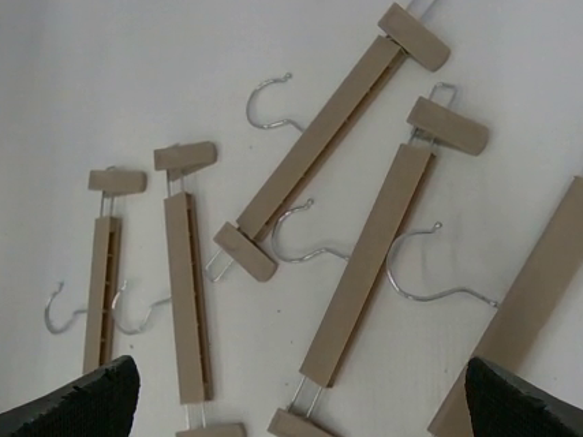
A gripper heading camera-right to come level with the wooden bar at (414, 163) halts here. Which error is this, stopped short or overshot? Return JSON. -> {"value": "stopped short"}
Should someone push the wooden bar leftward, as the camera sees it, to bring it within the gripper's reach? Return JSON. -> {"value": "yes"}
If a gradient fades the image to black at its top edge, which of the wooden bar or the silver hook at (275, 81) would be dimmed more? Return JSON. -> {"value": "the silver hook"}
